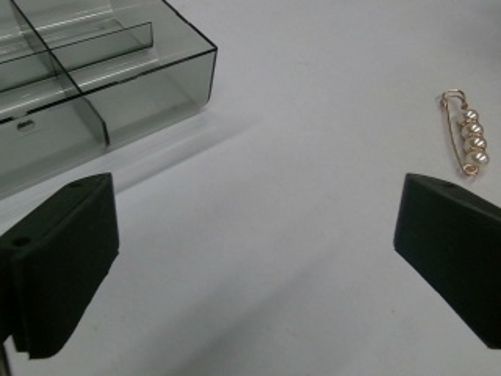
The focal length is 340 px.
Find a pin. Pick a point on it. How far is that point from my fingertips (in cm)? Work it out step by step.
Where the fingertips would meet: pixel (265, 194), depth ~ 11.2 cm
Pin: pixel (468, 137), depth ~ 21.5 cm
Ahead = object depth - fingertip depth = 21.5 - 11.2 = 10.3 cm
Right of the fingertips ~ 13.9 cm
Down from the fingertips ~ -3.5 cm
Total distance = sqrt(ahead**2 + right**2 + down**2) = sqrt(10.3**2 + 13.9**2 + (-3.5)**2) = 17.7 cm
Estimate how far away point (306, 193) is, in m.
0.17
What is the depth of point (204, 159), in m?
0.18
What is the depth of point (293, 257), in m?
0.15
